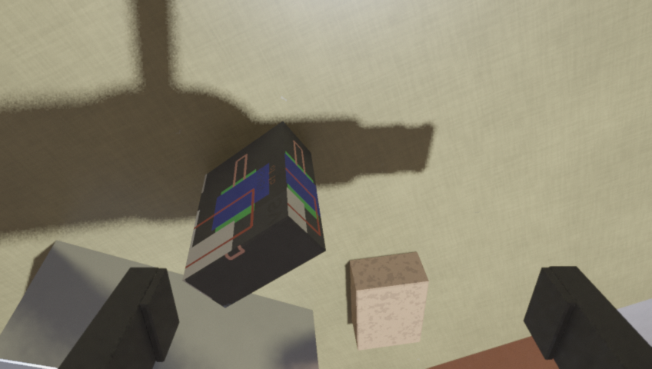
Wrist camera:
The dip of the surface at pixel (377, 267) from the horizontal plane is 90°.
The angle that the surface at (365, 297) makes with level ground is 0°.
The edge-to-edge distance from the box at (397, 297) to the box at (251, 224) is 8.4 cm.
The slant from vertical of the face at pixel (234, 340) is 0°.
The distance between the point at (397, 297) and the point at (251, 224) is 13.7 cm.
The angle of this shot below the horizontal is 53°.
